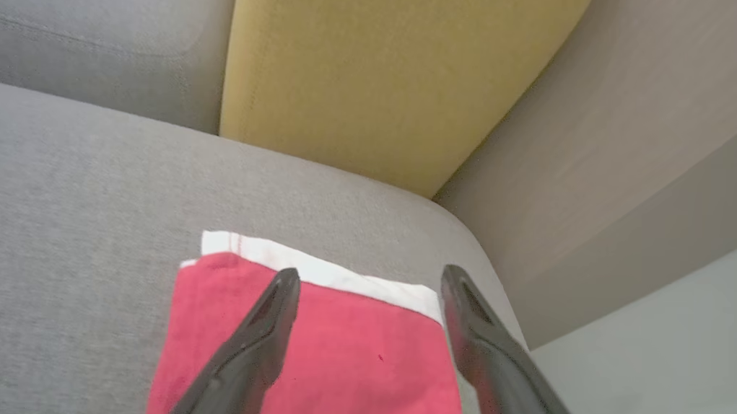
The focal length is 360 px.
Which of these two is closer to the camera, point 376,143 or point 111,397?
point 111,397

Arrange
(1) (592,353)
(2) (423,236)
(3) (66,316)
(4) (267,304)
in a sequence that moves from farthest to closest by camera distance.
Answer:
(1) (592,353) > (2) (423,236) > (3) (66,316) > (4) (267,304)

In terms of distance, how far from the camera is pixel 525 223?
1.348ft

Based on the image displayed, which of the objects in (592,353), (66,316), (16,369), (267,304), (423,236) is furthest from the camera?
(592,353)

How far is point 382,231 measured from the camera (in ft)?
1.035

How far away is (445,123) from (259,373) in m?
0.388

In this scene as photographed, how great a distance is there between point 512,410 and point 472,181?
0.454 metres

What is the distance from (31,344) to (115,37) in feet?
1.148

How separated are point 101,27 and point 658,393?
2.651 feet

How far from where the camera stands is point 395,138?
423mm

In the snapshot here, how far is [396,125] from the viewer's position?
0.409 meters

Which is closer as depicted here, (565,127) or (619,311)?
(565,127)

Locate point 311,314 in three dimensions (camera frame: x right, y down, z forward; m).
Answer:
(-0.028, 0.053, 0.171)

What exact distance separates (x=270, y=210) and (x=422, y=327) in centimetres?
14.0

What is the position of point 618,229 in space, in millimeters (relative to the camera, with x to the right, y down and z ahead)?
(234, 21, 331)

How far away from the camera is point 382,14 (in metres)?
0.323

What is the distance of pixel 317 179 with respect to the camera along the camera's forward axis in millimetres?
328

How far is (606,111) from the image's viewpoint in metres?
0.355

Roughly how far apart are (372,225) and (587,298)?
0.337m

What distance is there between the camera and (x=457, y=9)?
0.328 m

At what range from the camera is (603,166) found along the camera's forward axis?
346 millimetres

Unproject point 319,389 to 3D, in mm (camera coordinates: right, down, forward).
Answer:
(-21, 78, 145)

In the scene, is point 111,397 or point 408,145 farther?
point 408,145
